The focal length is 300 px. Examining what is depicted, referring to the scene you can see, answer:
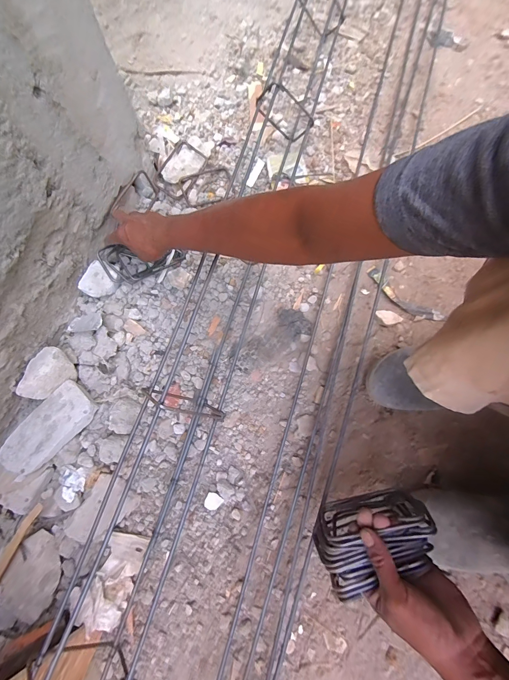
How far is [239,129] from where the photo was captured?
68.0 centimetres

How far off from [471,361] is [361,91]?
0.78 metres

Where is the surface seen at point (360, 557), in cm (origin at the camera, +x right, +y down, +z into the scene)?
(12.3, 25.6, 36.5)

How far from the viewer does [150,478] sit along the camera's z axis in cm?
50.2

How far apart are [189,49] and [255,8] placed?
0.21 meters

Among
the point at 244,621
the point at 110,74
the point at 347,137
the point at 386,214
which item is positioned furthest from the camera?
the point at 347,137

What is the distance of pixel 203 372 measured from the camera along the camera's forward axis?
543 mm

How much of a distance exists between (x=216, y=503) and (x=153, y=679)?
0.845ft

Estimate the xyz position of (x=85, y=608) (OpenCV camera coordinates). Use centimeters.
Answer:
(-24.5, 38.3, 42.3)

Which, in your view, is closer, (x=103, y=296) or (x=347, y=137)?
(x=103, y=296)

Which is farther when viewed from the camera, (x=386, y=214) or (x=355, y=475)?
(x=355, y=475)

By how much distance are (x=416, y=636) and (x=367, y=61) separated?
105.6cm

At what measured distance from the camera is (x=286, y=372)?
557 millimetres

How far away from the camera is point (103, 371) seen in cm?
51.5

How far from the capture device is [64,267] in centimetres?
47.2

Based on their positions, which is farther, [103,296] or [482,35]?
[482,35]

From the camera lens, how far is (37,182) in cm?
37.1

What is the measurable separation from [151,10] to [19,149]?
0.75 metres

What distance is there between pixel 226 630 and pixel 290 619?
10.1 cm

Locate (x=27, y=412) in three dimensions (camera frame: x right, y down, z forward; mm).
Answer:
(-398, 123, 500)

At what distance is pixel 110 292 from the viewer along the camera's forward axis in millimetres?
533

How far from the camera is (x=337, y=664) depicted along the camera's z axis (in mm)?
457

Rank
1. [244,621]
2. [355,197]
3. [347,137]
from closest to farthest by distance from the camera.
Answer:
[355,197], [244,621], [347,137]
